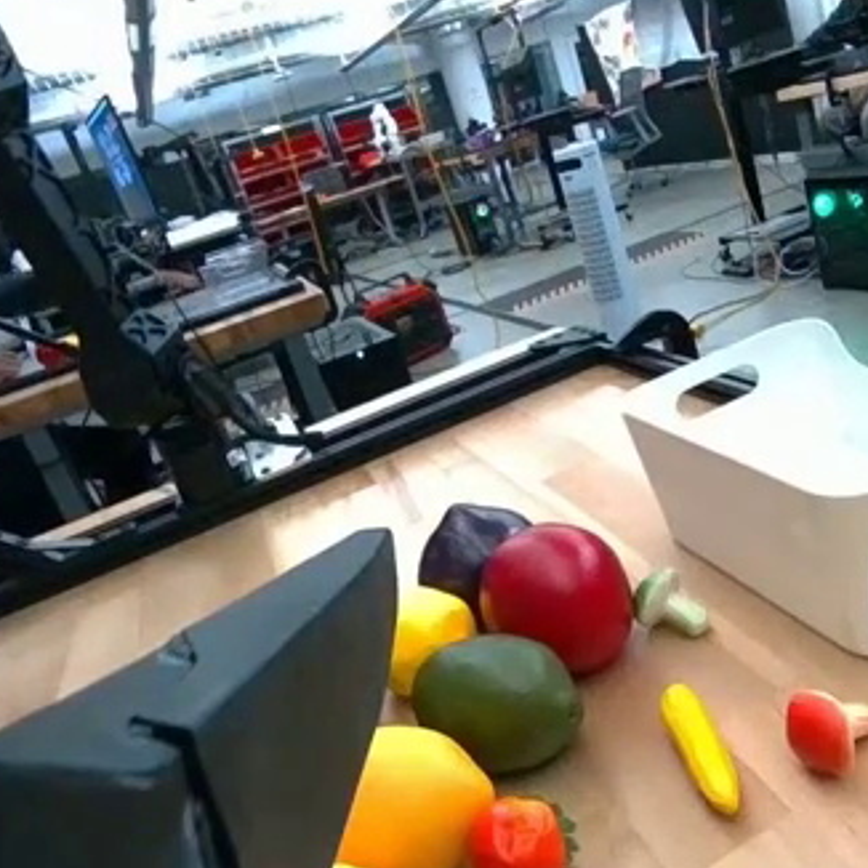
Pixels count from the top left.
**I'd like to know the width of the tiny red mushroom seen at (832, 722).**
The true width of the tiny red mushroom seen at (832, 722) is 0.9 inches.

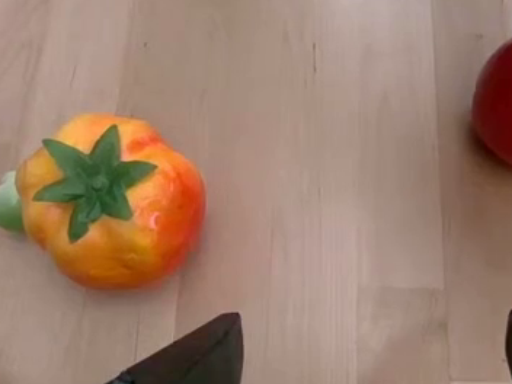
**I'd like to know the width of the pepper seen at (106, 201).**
The true width of the pepper seen at (106, 201) is 2.9 inches.

